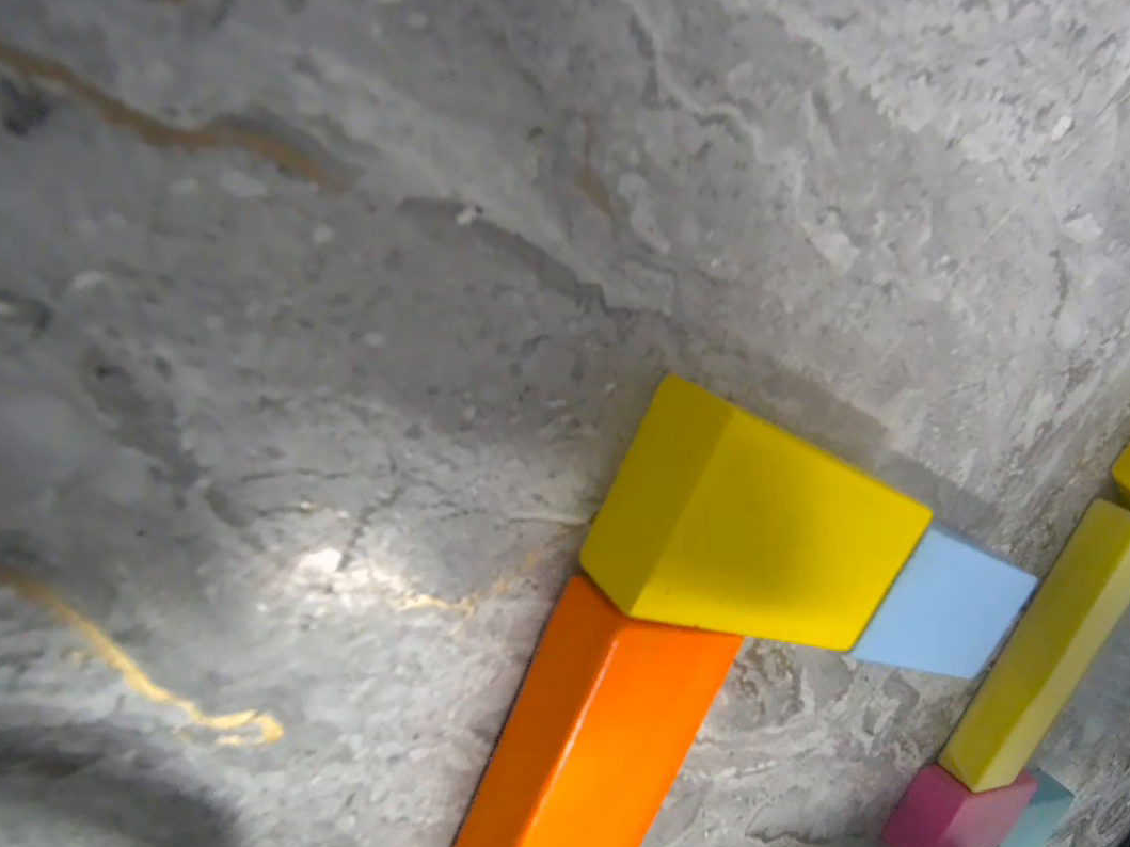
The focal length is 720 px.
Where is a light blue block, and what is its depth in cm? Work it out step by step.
Location: (953, 604)
Edge pixels: (912, 668), (985, 552)
Span in pixels = √((985 - 912)² + (668 - 552)²) = 137 px
Real span ≈ 2.7 cm
Distance from the camera = focal length · real span / span in pixels = 720 · 2.7 / 137 = 14.2 cm
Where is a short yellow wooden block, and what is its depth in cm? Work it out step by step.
Location: (747, 537)
Edge pixels: (705, 628), (801, 441)
Span in pixels = √((801 - 705)² + (628 - 441)²) = 210 px
Real span ≈ 2.9 cm
Distance from the camera = focal length · real span / span in pixels = 720 · 2.9 / 210 = 9.9 cm
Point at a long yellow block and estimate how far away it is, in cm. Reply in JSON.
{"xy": [1102, 568], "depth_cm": 20.0}
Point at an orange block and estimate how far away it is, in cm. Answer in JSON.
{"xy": [625, 680], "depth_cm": 10.5}
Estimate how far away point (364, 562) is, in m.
0.09
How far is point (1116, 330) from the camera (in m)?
0.17
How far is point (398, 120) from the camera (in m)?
0.07
